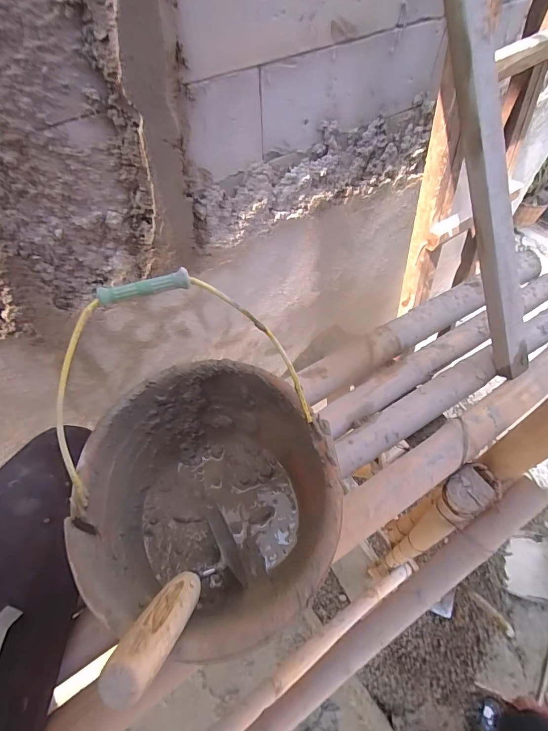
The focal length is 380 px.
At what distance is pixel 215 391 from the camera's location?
0.499 metres

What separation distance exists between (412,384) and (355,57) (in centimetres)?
78.6

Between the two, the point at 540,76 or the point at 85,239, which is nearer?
the point at 85,239

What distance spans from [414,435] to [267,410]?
33.0 centimetres

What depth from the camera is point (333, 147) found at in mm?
1024

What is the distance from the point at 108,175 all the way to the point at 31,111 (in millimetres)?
156

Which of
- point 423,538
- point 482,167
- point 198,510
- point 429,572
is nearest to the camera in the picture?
point 198,510

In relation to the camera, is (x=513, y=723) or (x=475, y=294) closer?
(x=475, y=294)

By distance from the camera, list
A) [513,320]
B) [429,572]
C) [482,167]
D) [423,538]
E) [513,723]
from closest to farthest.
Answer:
[482,167] → [513,320] → [429,572] → [423,538] → [513,723]

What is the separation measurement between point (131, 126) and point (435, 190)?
2.731ft

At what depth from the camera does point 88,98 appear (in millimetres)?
628

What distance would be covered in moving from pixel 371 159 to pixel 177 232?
655 mm

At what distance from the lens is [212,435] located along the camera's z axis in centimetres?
55.4

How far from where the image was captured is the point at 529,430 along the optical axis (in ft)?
1.833

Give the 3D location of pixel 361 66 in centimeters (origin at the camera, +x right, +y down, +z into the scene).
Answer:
(21.2, -72.2, 91.9)

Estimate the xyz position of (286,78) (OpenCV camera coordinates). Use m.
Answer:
(0.026, -0.619, 0.821)

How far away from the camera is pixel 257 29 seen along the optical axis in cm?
71.3

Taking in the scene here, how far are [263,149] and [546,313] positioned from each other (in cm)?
72.5

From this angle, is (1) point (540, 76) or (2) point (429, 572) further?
(1) point (540, 76)

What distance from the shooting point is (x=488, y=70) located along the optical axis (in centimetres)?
50.9

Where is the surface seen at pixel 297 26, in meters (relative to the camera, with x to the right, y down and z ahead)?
(0.047, -0.679, 0.762)

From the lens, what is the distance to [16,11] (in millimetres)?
519

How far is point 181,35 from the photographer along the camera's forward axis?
649 mm
